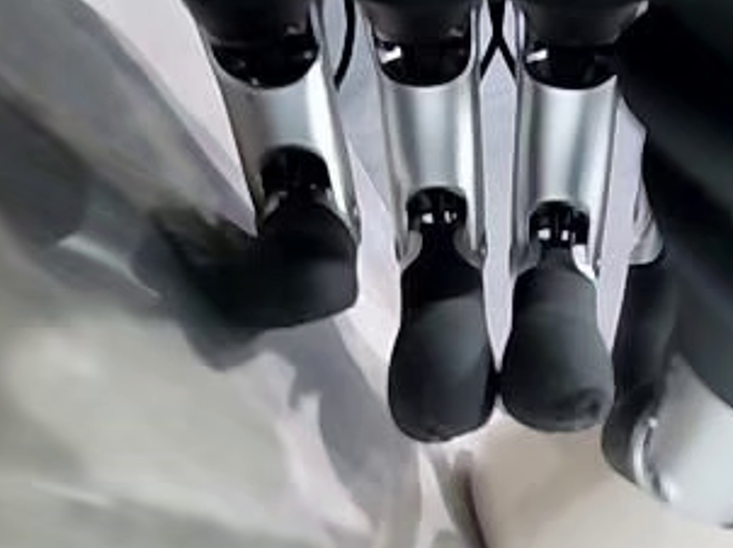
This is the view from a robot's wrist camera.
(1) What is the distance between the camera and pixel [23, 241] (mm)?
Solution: 94 mm
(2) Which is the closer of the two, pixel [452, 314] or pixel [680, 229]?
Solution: pixel [680, 229]
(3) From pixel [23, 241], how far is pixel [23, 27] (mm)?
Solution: 45 mm
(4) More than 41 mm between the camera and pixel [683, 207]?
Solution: yes
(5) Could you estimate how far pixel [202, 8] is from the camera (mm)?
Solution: 105 mm
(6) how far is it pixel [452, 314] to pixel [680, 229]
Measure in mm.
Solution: 55 mm
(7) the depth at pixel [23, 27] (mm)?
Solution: 123 mm
